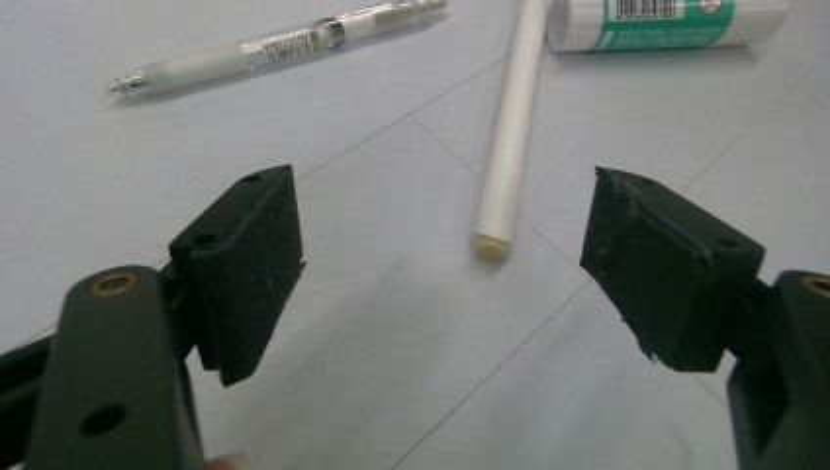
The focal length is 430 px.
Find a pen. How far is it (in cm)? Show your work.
Position in the image: (249, 53)
Opposite edges: (274, 31), (282, 61)
Size in the image = √((282 - 274)² + (61 - 31)²) = 31 px
Actual size ≈ 1.3 cm
Depth = focal length · actual size / size in the image = 430 · 1.3 / 31 = 18.0 cm
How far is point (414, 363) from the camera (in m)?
0.123
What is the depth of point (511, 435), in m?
0.114
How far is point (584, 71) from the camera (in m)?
0.186
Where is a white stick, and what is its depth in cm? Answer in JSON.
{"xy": [502, 181], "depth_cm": 15.1}
